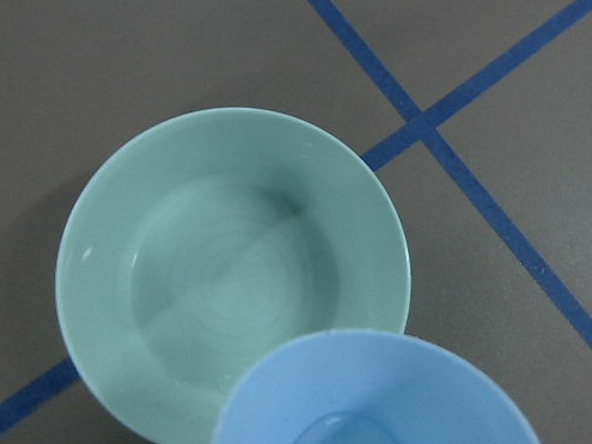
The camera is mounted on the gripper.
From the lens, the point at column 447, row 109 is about 267 millimeters away.
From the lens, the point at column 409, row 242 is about 248 millimeters away.
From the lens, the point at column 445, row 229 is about 252 millimeters away.
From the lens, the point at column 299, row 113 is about 256 millimeters away.
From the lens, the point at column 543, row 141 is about 269 millimeters away.
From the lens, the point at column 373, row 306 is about 209 millimeters away.
